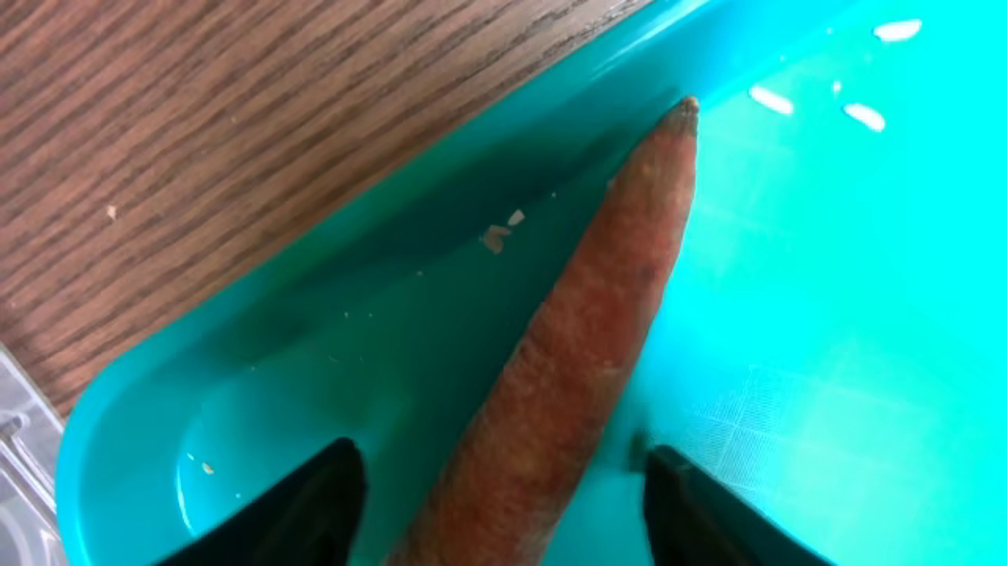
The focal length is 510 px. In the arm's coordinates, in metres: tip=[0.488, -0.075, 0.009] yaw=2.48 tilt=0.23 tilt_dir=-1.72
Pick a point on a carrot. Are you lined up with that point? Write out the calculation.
Carrot: at (501, 494)
Spot straight below the gripper: (499, 465)
Offset right in the picture ≈ 0.001 m
Offset up in the picture ≈ 0.002 m
Picture right, in the arm's axes = (cos(yaw), sin(yaw)) = (cos(2.48), sin(2.48)) = (-0.789, 0.614)
Picture up, in the arm's axes = (-sin(yaw), cos(yaw)) = (-0.614, -0.789)
Move = offset right × picture right + offset up × picture up = 0.001 × (-0.789, 0.614) + 0.002 × (-0.614, -0.789) = (-0.002, -0.001) m
Goal = tip + move = (0.488, -0.075) + (-0.002, -0.001) = (0.486, -0.076) m
Distance to move = √((-0.002)² + (-0.001)²) = 0.002 m
Lined up (within 0.02 m)? 0.002 < 0.02, so yes
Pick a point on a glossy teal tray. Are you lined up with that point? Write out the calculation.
Glossy teal tray: at (820, 378)
Spot straight below the gripper: (499, 465)
Offset right in the picture ≈ 0.058 m
Offset up in the picture ≈ 0.018 m
Picture right, in the arm's axes = (cos(yaw), sin(yaw)) = (cos(2.48), sin(2.48)) = (-0.789, 0.614)
Picture up, in the arm's axes = (-sin(yaw), cos(yaw)) = (-0.614, -0.789)
Move = offset right × picture right + offset up × picture up = 0.058 × (-0.789, 0.614) + 0.018 × (-0.614, -0.789) = (-0.057, 0.021) m
Goal = tip + move = (0.488, -0.075) + (-0.057, 0.021) = (0.431, -0.054) m
Distance to move = √((-0.057)² + 0.021²) = 0.061 m
Lined up (within 0.02 m)? 0.061 ≥ 0.02, so no
